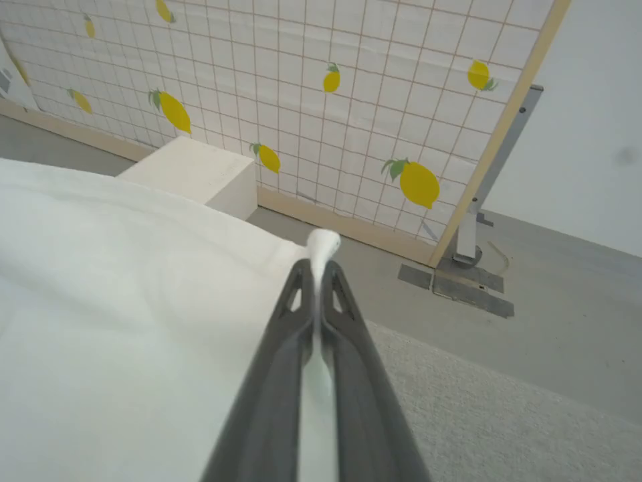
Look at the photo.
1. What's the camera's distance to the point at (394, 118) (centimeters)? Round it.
59
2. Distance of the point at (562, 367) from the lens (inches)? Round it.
26
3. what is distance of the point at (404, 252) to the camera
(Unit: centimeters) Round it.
78
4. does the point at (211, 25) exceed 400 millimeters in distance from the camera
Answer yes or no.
Yes
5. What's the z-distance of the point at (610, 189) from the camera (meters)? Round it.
0.69
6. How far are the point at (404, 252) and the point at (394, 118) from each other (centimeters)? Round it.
31
